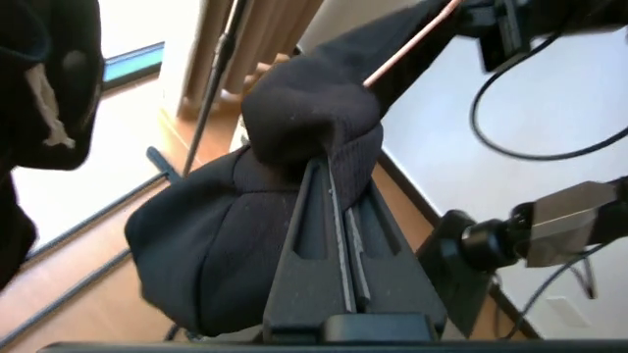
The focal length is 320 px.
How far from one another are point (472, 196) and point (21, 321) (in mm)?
1857

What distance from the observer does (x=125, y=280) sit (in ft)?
3.572

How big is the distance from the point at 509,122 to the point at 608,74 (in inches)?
13.43

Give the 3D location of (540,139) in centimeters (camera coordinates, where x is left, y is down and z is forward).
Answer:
(-94.5, -15.4, 129.7)

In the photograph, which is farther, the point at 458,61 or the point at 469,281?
the point at 458,61

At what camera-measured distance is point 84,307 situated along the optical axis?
1.011 metres

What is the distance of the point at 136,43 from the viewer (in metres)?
1.398

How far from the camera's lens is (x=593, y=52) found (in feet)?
3.514

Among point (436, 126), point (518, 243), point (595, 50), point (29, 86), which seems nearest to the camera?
point (29, 86)

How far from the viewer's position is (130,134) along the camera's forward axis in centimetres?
132.8

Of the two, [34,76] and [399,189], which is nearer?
[34,76]

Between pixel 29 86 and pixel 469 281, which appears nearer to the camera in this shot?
pixel 29 86

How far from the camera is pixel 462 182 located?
1.615m

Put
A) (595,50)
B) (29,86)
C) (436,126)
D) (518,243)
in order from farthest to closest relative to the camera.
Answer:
(436,126)
(595,50)
(518,243)
(29,86)

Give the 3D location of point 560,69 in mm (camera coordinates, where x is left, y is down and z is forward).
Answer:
(-915, -397, 1150)

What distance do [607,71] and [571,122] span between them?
200 millimetres

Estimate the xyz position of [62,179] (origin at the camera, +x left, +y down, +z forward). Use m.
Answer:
(0.908, 0.011, 1.136)

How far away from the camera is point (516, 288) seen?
1.820m

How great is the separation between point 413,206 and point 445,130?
506 mm

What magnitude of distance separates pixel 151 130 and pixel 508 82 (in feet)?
4.981

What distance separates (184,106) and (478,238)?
53.06 inches

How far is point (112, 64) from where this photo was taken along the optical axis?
52.43 inches

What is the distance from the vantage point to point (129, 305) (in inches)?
41.85
